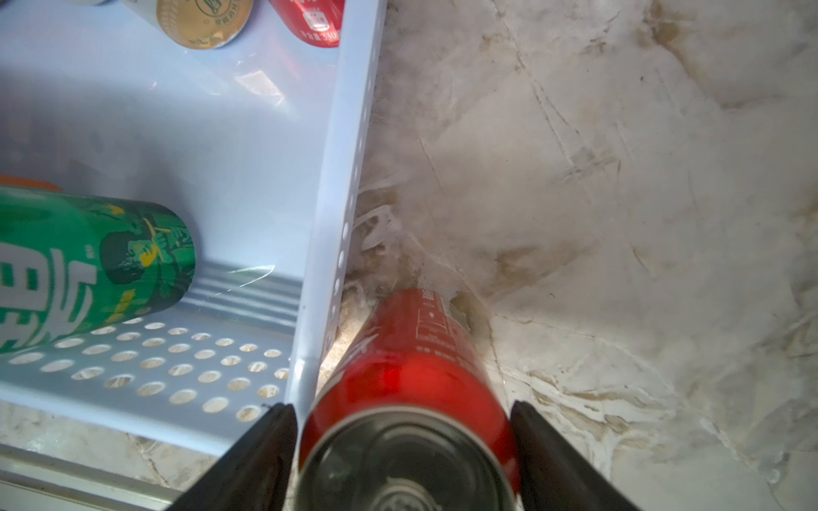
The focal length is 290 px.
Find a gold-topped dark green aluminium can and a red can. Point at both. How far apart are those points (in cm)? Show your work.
Gold-topped dark green aluminium can: at (98, 258), depth ≈ 12.6 cm
Red can: at (407, 439), depth ≈ 7.0 cm
Gap across the image ≈ 14.1 cm
Depth gap = 12.6 - 7.0 = 5.6 cm
Straight-line distance = sqrt(gap across the image^2 + depth gap^2) = sqrt(14.1^2 + 5.6^2) = 15.2 cm
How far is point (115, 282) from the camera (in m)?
0.133
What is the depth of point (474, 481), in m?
0.069
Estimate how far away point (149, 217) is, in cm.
15.9
